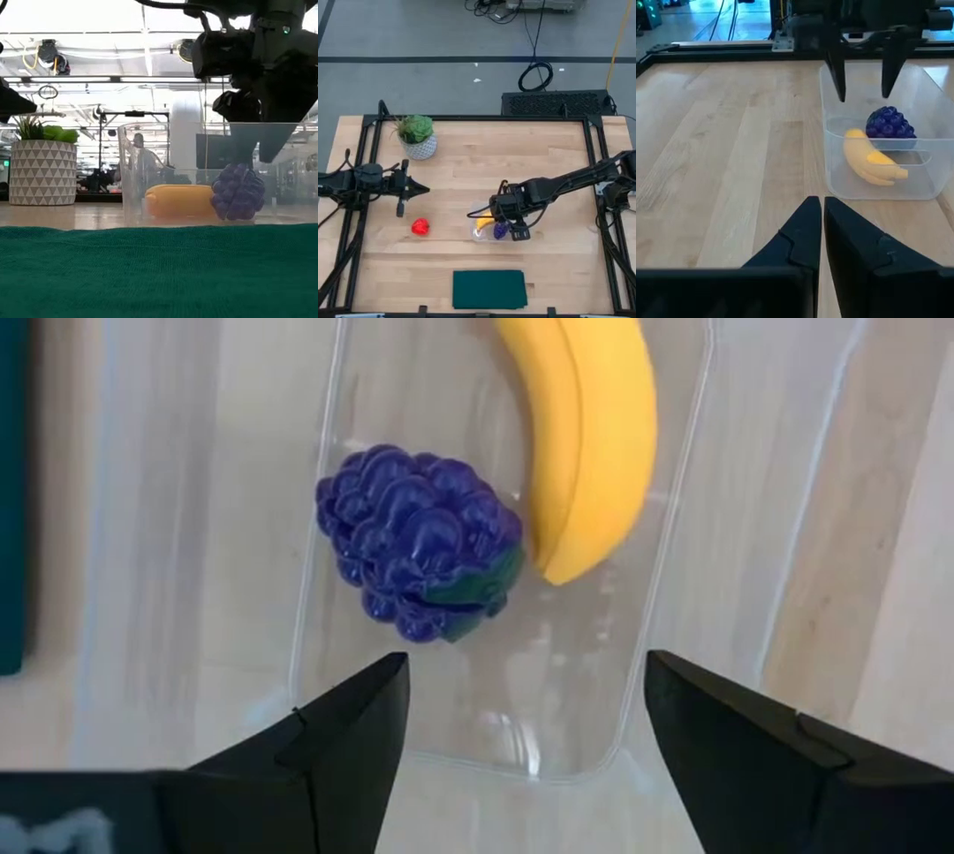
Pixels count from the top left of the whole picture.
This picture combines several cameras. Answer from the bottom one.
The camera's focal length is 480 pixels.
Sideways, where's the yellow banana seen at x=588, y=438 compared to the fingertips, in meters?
right by 0.018 meters
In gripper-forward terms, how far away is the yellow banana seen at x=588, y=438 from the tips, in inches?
1.4 inches
